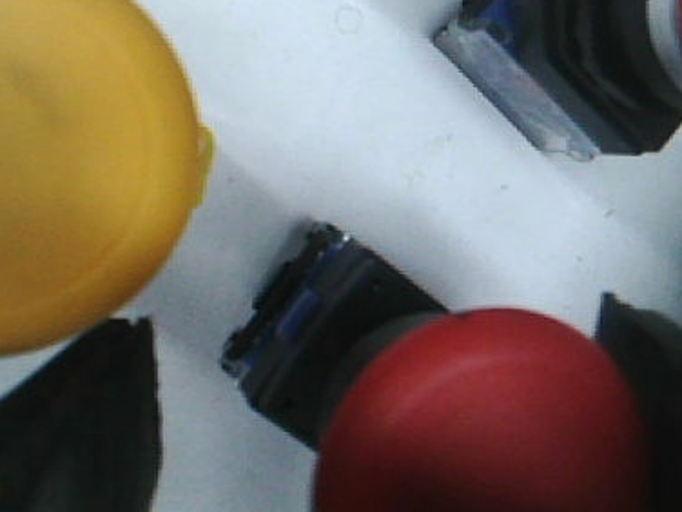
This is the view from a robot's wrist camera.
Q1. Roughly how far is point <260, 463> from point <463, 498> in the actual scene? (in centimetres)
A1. 7.9 cm

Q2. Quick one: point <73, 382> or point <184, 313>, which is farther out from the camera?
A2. point <184, 313>

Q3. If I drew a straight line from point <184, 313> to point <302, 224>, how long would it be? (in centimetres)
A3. 2.6 cm

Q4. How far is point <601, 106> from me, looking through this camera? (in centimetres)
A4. 14.0 cm

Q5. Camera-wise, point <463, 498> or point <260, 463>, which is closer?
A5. point <463, 498>

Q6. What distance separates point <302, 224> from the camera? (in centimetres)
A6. 16.5 cm

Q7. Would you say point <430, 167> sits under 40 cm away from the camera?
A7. yes

